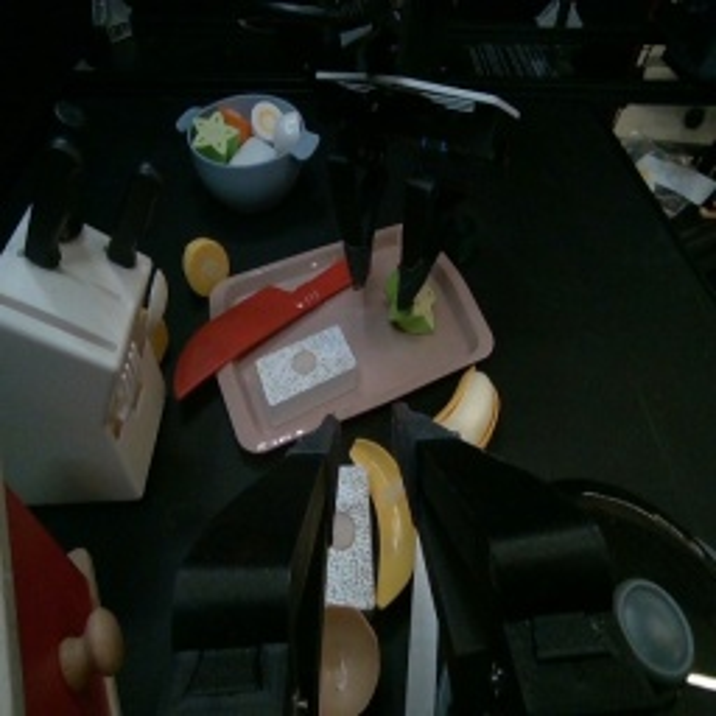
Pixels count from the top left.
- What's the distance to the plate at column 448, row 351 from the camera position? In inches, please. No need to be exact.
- Close to 16 inches.
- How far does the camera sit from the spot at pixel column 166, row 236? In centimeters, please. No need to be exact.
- The depth is 48 centimeters.
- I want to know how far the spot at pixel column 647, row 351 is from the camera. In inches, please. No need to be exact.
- It's roughly 16 inches from the lens.
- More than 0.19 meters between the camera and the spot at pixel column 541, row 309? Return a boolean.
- true
